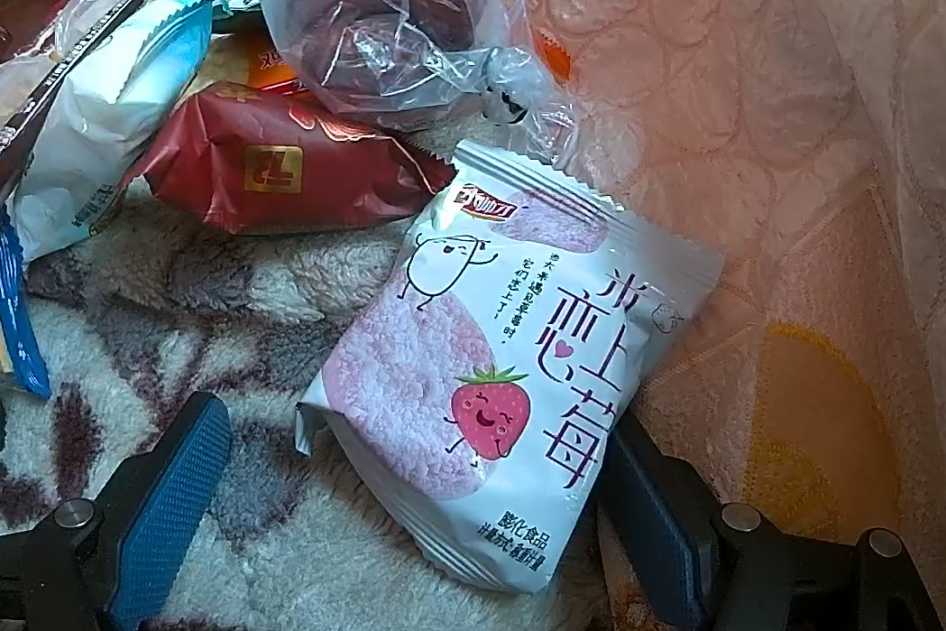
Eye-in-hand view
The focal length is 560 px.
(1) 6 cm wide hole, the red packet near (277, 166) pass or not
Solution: Yep.
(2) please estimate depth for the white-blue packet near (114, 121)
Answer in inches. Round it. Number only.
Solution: 4
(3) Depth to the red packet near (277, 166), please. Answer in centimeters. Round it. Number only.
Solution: 11
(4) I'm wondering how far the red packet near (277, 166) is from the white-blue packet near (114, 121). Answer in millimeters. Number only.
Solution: 37
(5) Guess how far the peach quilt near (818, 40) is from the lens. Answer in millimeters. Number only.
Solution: 81
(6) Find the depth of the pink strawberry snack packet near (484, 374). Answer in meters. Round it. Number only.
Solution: 0.09
